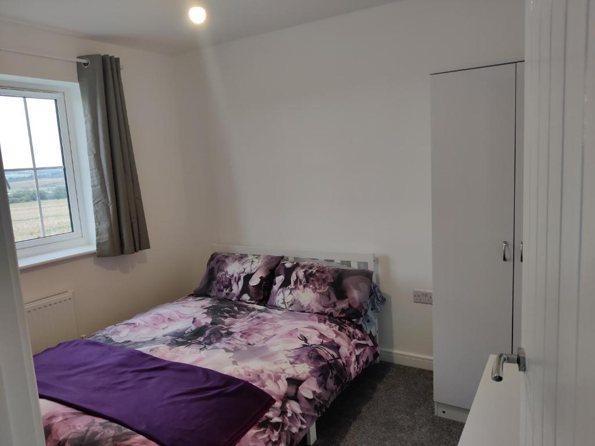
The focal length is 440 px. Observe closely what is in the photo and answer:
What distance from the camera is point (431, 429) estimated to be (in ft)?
7.73

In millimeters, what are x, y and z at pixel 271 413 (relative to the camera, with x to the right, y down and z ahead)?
(-118, 847, 1937)

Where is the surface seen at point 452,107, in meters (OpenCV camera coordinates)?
(0.80, -0.59, 2.23)

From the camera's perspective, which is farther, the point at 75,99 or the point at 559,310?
the point at 75,99

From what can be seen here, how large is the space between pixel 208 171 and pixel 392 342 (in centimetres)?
207

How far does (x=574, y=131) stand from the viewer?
469 millimetres

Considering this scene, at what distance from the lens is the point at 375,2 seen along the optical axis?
2.79 m

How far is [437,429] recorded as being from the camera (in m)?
2.35

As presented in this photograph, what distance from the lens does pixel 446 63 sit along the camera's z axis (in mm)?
2707

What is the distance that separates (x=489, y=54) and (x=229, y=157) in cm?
207

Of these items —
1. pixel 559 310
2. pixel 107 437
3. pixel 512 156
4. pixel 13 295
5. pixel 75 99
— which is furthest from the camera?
pixel 75 99

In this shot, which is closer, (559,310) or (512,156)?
(559,310)

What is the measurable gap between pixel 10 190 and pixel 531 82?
318cm

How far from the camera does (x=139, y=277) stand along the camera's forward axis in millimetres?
3584

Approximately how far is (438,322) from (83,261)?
8.10ft

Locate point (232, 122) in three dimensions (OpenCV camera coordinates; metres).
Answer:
(-0.53, -0.83, 3.59)

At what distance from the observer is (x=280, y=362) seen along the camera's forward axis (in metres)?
2.28

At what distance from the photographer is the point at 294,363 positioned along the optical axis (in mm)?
2285

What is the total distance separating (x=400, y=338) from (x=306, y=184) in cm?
132

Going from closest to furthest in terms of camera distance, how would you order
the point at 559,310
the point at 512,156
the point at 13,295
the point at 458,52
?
the point at 13,295 → the point at 559,310 → the point at 512,156 → the point at 458,52

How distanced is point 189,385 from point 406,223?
1.74m

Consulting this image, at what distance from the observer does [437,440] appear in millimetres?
2262

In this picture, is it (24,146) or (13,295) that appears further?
(24,146)
